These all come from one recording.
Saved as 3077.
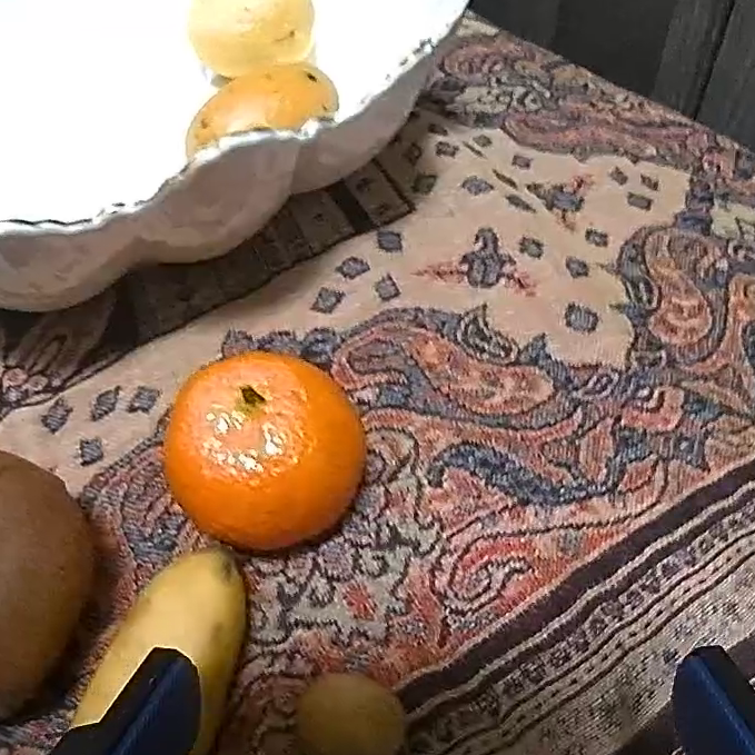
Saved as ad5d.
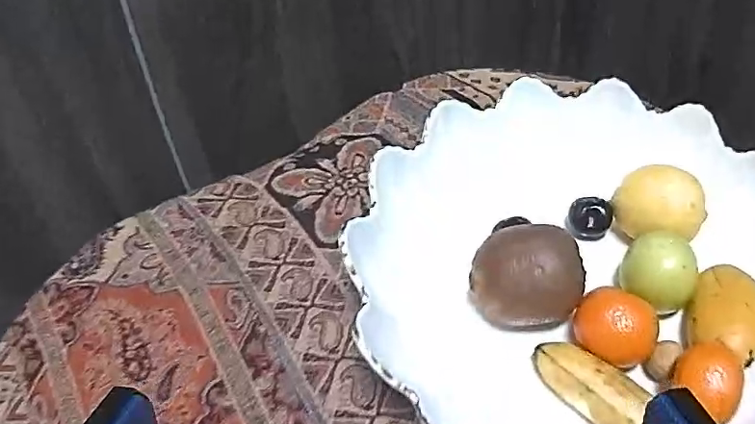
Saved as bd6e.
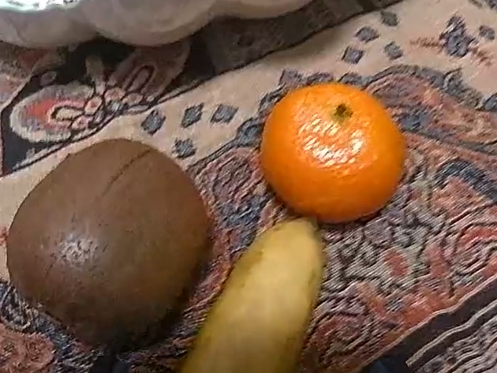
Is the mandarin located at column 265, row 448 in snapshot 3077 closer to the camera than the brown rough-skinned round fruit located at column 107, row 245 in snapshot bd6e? no
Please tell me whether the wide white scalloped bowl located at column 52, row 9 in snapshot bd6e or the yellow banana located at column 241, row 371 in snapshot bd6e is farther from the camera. the wide white scalloped bowl
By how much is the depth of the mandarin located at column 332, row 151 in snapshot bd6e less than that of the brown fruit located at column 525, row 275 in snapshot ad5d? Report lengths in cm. 16.7 cm
